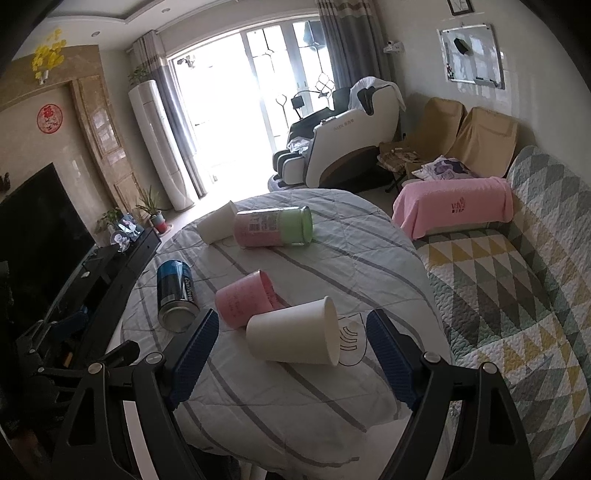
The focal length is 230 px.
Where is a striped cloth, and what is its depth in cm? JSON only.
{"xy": [296, 420], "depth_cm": 18.3}
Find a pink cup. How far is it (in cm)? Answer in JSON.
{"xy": [249, 297], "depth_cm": 26.2}
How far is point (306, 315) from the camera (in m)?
0.204
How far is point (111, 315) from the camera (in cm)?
122.6
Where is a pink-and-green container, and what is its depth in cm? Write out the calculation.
Position in the image: (273, 227)
Endpoints: (272, 208), (274, 246)
Size in pixels = √((274 − 272)² + (246 − 208)²) = 38 px
Real size ≈ 6.3 cm
Distance = focal length × real size / size in pixels = 230 × 6.3 / 38 = 38.1 cm
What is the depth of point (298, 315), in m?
0.209
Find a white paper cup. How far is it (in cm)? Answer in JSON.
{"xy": [302, 334], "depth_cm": 19.6}
